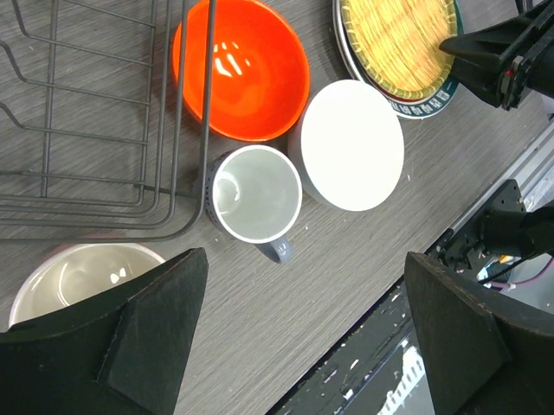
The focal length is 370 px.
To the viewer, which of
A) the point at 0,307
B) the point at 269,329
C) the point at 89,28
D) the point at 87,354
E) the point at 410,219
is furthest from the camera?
the point at 410,219

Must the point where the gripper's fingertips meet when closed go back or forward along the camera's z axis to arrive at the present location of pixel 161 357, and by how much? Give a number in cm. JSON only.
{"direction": "back", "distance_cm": 4.1}

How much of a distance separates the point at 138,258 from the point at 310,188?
0.504 feet

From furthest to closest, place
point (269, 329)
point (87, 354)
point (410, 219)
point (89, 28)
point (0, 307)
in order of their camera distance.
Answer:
point (410, 219), point (269, 329), point (89, 28), point (0, 307), point (87, 354)

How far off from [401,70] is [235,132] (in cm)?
22.4

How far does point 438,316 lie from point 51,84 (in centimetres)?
29.7

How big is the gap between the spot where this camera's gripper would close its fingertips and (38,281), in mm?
140

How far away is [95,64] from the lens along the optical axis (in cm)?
29.6

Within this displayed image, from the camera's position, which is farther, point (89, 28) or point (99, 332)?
point (89, 28)

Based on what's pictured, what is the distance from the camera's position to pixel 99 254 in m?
0.213

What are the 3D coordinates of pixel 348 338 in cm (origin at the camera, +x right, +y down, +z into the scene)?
(8.1, 14.7, 41.2)

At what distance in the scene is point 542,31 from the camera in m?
0.366

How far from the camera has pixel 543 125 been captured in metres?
0.601

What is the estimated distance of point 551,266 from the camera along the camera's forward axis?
2.007 ft

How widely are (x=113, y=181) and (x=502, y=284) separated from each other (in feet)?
1.781

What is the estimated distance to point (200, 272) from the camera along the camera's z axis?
0.144 meters

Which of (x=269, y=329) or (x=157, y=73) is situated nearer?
(x=157, y=73)

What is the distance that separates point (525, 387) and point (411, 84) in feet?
1.327

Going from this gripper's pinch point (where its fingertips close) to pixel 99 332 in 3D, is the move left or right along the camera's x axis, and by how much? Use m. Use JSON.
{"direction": "left", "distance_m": 0.046}

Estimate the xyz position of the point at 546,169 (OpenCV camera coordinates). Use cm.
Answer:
(46.5, -6.7, 60.1)

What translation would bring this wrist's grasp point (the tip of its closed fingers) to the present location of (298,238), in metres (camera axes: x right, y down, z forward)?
(0.012, 0.013, 0.232)

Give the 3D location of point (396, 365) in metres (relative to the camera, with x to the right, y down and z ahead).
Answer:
(0.146, 0.193, 0.444)

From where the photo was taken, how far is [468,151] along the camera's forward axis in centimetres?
50.5

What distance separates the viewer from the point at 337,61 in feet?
1.308

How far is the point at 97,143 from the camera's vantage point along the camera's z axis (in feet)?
0.978

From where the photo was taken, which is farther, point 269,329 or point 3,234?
point 269,329

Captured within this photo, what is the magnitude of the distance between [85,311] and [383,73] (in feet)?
1.233
